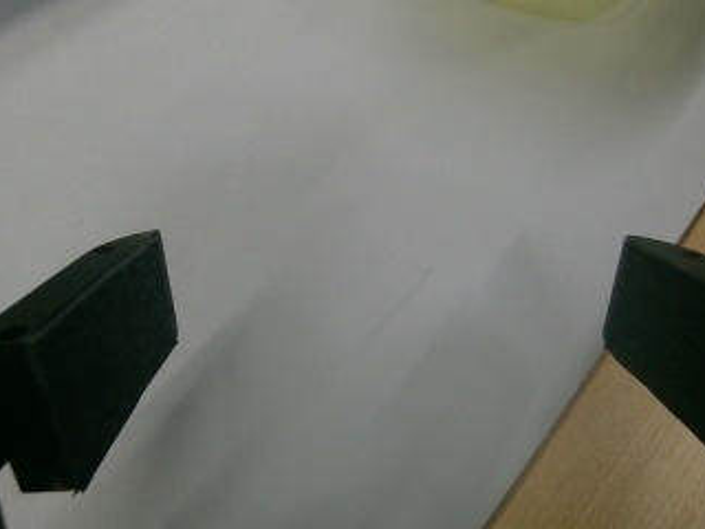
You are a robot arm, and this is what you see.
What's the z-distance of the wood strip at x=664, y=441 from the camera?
4.4 inches

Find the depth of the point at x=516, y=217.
5.3 inches

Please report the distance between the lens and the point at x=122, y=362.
3.0 inches

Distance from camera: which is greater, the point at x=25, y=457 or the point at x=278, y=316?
The point at x=278, y=316

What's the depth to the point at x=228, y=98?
6.0 inches

